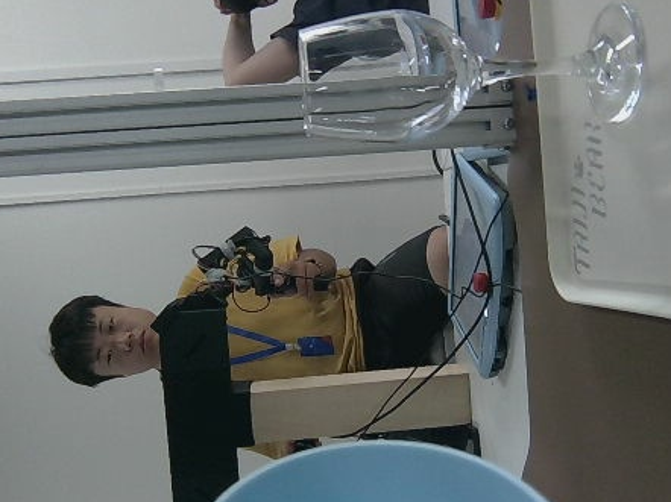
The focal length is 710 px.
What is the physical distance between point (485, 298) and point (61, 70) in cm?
199.6

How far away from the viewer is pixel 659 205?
0.406m

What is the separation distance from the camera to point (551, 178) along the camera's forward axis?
0.541 meters

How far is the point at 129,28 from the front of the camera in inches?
98.87

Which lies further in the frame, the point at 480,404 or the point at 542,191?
the point at 480,404

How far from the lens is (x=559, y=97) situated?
532mm

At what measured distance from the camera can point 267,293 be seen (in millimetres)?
1404

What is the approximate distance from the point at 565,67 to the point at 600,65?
25 millimetres

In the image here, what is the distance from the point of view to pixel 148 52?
2.513m

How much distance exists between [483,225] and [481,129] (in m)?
0.407

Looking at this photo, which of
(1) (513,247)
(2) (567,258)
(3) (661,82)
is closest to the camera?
(3) (661,82)

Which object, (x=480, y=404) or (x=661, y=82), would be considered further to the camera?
(x=480, y=404)

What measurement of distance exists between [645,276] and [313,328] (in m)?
1.366

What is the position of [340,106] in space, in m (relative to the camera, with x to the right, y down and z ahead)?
(0.003, -0.084, 0.419)

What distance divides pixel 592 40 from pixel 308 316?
1.353 m

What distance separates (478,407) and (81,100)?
2.801ft

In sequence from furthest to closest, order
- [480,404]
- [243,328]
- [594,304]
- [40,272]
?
[40,272] > [243,328] > [480,404] > [594,304]

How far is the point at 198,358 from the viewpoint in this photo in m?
1.220

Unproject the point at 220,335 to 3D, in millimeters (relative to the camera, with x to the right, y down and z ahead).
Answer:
(-200, 149, 1224)

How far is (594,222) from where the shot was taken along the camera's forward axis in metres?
0.490

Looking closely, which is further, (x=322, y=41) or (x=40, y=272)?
(x=40, y=272)

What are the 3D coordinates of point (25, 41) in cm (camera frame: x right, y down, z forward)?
(-107.9, -72.7, 248.8)

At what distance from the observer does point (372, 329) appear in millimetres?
1676
